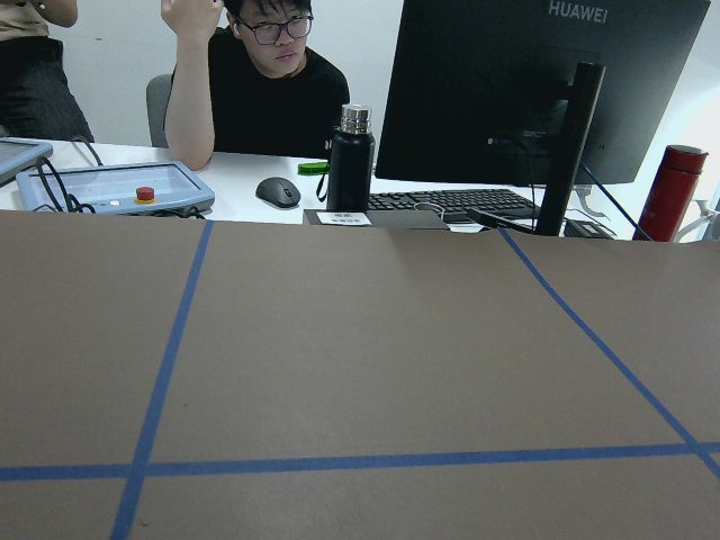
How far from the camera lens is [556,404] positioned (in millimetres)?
417

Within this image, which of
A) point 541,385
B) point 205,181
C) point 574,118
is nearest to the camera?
point 541,385

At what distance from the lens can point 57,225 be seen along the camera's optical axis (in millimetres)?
595

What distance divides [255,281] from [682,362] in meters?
0.423

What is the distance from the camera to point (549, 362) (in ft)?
1.530

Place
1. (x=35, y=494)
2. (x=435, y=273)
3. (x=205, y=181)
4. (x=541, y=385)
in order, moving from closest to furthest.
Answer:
(x=35, y=494) → (x=541, y=385) → (x=435, y=273) → (x=205, y=181)

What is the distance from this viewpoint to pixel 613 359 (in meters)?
0.485

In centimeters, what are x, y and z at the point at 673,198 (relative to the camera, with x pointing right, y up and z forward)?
(51.2, 11.4, 84.7)

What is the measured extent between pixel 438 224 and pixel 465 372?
40.2 centimetres

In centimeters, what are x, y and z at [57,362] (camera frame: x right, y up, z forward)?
(-22.8, -7.2, 39.1)

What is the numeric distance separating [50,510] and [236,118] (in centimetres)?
106.0

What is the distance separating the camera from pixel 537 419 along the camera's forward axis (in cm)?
39.8

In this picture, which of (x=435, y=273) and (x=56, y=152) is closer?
(x=435, y=273)

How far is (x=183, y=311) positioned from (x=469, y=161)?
52.1 centimetres

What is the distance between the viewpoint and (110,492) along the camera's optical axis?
299 mm

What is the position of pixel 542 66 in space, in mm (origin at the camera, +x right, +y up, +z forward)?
(271, 299, 769)

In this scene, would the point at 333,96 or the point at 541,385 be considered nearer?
the point at 541,385

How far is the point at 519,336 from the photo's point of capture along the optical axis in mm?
499

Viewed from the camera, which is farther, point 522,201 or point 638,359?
point 522,201

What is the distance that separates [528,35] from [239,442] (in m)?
0.679

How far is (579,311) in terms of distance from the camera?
1.832ft

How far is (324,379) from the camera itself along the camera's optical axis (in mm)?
410

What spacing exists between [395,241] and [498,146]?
278 millimetres
